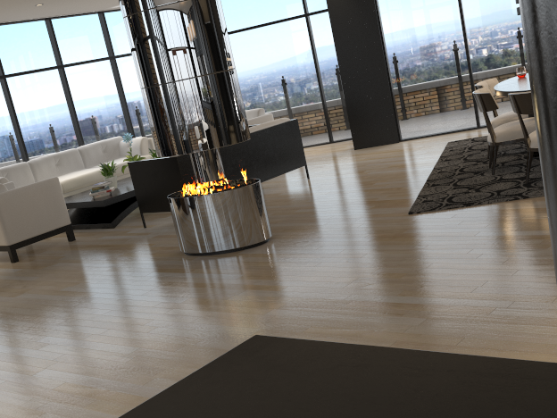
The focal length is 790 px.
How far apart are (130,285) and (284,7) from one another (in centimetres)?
736

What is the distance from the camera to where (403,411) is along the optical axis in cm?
93

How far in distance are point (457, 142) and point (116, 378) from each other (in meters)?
6.67

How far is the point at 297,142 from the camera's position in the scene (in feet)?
31.4

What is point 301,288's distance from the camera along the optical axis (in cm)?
526

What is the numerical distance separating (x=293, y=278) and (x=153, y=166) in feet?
10.9

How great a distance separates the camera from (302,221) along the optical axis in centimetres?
732

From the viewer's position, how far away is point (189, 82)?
642 centimetres

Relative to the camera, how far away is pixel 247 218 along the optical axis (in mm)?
6642

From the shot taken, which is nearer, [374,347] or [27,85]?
[374,347]

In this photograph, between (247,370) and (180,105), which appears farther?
(180,105)

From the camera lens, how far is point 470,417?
0.89 m

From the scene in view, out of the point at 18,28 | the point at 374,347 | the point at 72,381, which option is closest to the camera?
the point at 374,347

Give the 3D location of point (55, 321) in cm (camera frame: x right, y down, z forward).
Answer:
(-162, 82, 572)

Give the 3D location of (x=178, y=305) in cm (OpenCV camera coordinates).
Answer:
(-70, 67, 548)

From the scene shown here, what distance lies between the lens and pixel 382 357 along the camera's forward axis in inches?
43.6

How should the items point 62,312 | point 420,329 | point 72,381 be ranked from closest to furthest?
point 420,329 < point 72,381 < point 62,312

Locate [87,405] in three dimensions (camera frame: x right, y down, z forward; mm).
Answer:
(-988, 1011, 4021)

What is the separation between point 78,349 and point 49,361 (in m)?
0.19

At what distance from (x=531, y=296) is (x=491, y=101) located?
134 inches

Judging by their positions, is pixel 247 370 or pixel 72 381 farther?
pixel 72 381

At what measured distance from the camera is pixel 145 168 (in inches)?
333

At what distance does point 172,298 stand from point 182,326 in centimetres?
71
